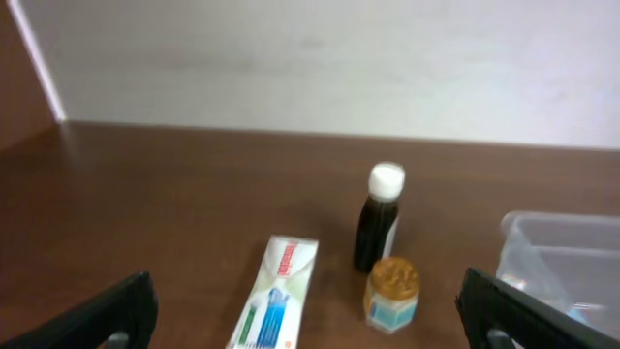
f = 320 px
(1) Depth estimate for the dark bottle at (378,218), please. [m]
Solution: 0.297
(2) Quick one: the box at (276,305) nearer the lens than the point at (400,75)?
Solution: yes
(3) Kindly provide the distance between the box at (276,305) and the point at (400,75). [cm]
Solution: 46.8
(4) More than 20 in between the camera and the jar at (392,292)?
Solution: no
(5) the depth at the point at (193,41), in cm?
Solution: 57.0
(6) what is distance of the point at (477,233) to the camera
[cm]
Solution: 39.1
